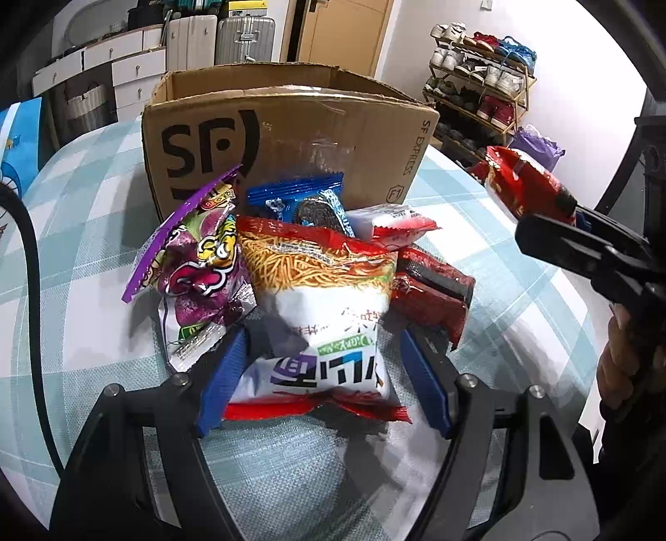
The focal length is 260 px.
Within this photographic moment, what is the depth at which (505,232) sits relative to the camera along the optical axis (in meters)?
0.33

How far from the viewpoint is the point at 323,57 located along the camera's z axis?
1785 millimetres

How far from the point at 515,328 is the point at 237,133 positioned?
1.035 feet

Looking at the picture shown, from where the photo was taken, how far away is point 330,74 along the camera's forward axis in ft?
1.05

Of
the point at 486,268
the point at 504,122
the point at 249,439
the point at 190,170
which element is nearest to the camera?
the point at 249,439

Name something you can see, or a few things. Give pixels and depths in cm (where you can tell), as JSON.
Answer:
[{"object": "blue cookie packet", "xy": [308, 204]}, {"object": "red snack packet", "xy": [525, 183], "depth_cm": 11.7}, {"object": "shoe rack", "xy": [483, 83], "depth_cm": 123.3}, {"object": "open cardboard SF box", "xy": [291, 137]}, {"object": "purple packet", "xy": [200, 258], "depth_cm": 12.6}, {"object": "white-and-red noodle packet", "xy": [321, 329]}]

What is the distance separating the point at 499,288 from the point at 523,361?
9.4cm

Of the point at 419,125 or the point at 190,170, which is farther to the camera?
the point at 419,125

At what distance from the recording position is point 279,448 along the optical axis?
12.5 centimetres

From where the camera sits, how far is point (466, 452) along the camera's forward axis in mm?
45

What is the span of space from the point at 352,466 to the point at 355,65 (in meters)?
2.80

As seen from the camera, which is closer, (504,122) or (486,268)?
(486,268)

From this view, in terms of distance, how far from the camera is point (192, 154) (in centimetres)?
14.6

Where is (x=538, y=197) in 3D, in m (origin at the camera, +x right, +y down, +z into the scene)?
(0.128, -0.038, 0.110)

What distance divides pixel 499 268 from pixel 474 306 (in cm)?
9.4

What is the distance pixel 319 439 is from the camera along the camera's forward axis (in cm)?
13.3

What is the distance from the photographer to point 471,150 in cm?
158.1

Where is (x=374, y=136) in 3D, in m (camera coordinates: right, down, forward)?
(0.039, -0.100, 0.185)
